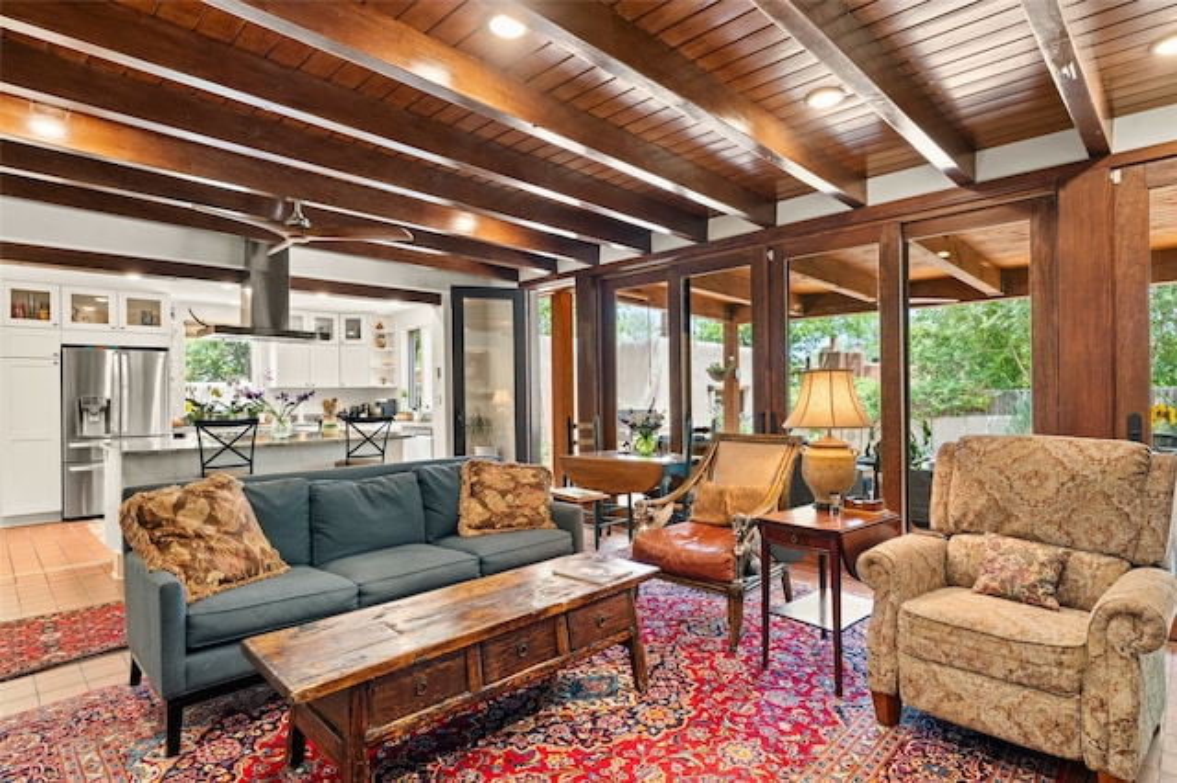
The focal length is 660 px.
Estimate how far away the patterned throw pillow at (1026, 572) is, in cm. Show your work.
Edges: (979, 562), (1061, 580)
Physical size ≈ 28.7 cm
Size in pixels = sqrt((1061 - 979)^2 + (580 - 562)^2) = 84 px
Depth = focal length * physical size / size in pixels = 660 * 28.7 / 84 = 225.5 cm
